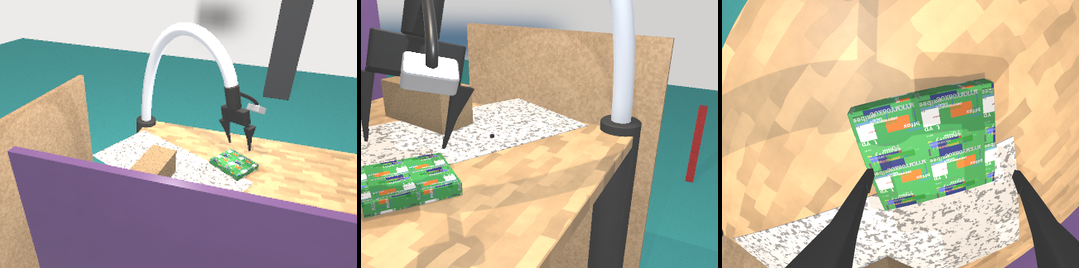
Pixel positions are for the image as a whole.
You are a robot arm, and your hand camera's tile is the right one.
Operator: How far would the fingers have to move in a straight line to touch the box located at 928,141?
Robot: 5.6 centimetres
